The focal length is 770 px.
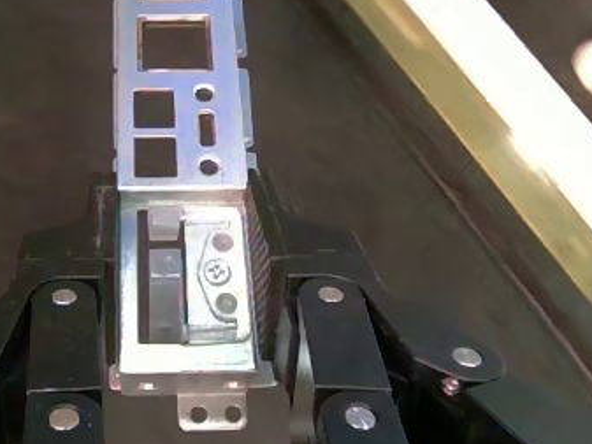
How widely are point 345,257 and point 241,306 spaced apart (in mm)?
27

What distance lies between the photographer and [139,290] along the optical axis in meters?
0.149

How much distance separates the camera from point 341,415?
0.327 feet

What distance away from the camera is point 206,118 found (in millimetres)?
169

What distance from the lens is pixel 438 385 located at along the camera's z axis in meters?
0.113

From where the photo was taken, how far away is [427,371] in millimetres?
113

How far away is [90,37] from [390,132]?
171 mm

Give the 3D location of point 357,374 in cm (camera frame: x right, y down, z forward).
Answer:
(0.8, 2.0, 10.7)

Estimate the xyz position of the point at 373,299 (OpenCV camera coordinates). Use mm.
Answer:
(11, 12, 125)

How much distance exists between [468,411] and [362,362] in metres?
0.015

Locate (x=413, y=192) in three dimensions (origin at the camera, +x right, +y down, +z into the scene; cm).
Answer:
(5.7, -1.6, 41.2)

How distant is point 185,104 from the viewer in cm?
16.6

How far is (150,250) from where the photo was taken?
6.00 inches

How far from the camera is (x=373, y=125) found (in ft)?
1.337

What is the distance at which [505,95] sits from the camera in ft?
1.707
